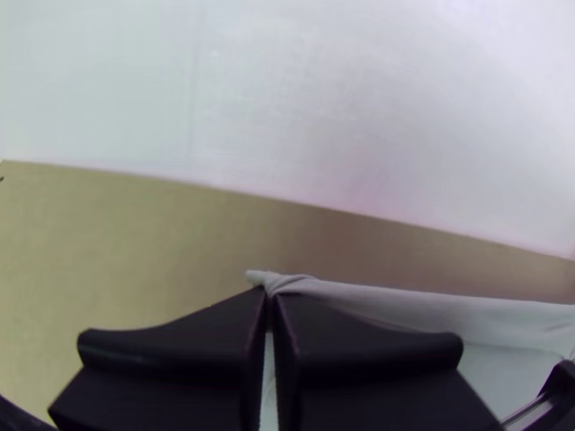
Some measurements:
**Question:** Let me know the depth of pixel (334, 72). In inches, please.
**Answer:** 6.2

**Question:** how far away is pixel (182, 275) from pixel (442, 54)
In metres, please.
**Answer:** 0.227

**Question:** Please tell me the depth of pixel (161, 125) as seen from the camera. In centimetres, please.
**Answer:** 17.8

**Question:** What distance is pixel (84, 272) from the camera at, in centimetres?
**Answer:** 14.1

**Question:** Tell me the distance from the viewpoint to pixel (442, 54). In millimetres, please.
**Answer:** 141

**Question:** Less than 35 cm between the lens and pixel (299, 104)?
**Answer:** Yes

